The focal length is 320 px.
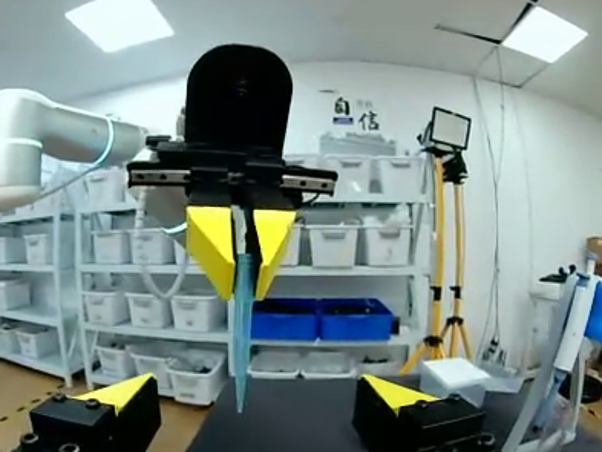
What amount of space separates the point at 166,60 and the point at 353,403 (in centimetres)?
277.9

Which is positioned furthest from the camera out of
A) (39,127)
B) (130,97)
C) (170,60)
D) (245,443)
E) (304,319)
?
(130,97)

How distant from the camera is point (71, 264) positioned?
2062 mm

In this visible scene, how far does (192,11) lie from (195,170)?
225.9 cm

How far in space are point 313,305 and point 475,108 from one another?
7.317 ft

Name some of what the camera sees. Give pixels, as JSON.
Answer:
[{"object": "blue test tube", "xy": [241, 324]}]

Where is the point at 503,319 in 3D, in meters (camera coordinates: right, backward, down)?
(1.764, -2.297, 0.725)

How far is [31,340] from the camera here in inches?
74.61

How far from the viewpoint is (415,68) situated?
250.7cm

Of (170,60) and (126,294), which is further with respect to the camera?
(170,60)

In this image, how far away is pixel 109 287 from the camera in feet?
7.649

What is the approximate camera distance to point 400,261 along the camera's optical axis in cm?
179.9

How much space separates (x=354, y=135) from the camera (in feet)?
8.003

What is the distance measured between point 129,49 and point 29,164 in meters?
2.390

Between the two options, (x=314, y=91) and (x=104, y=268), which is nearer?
(x=104, y=268)

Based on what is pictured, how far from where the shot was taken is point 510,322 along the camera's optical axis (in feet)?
7.528

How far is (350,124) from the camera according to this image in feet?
8.076

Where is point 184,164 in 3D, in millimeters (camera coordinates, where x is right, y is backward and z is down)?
(-71, -189, -39)
